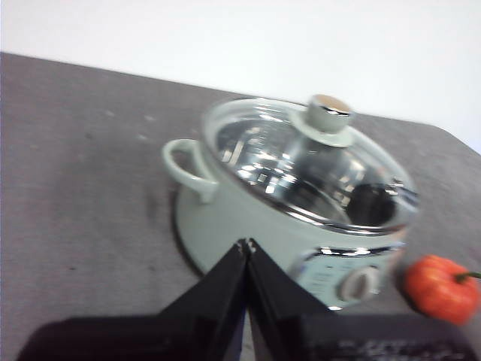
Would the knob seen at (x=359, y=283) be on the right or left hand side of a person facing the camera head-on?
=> left
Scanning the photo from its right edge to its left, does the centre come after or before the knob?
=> after
